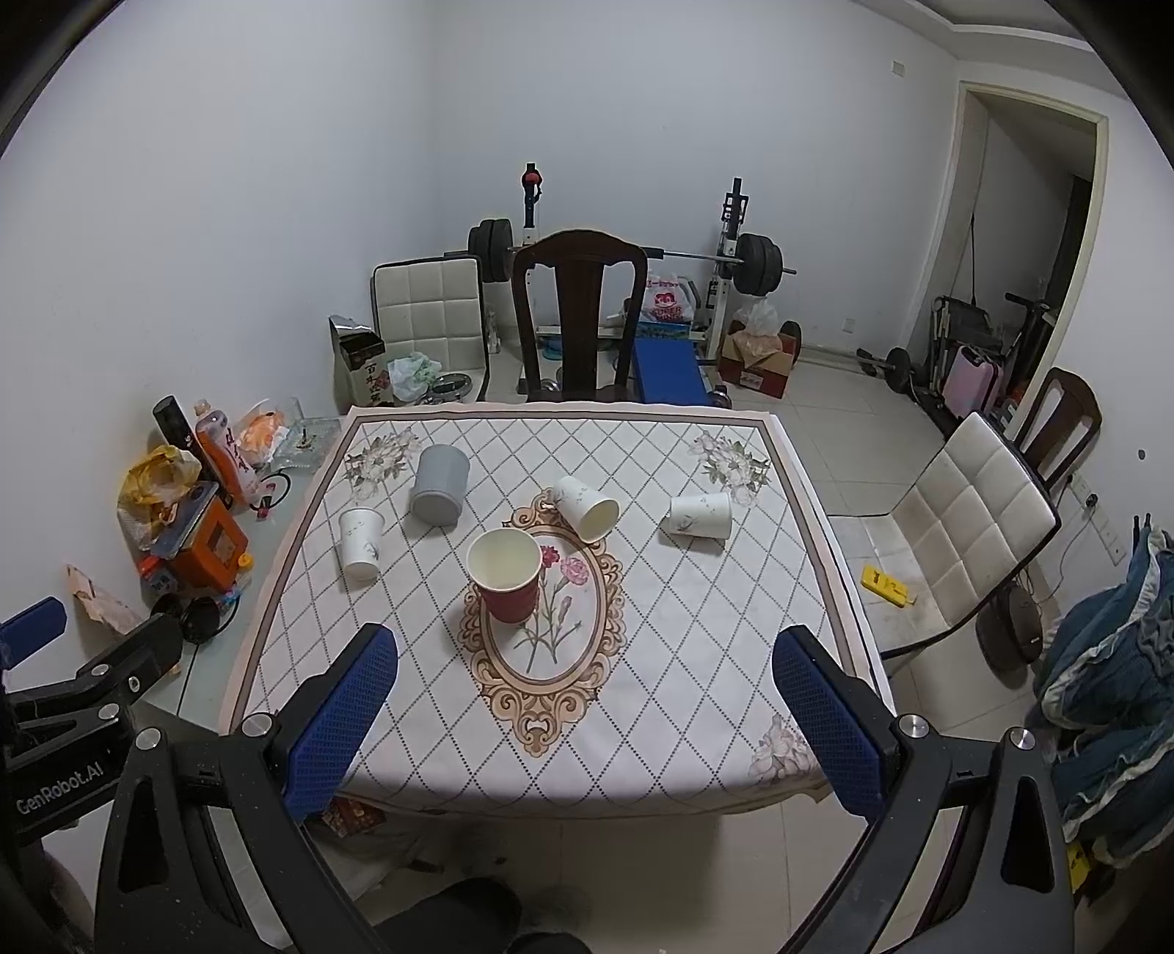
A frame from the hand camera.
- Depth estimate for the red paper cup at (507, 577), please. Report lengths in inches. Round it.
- About 20in
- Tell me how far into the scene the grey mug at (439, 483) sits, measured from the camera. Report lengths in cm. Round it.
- About 64cm
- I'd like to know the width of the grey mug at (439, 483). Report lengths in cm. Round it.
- About 8cm
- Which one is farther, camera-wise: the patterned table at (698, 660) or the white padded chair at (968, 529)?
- The white padded chair
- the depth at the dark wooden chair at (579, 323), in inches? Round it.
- About 55in
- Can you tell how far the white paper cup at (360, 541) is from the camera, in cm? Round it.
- About 59cm
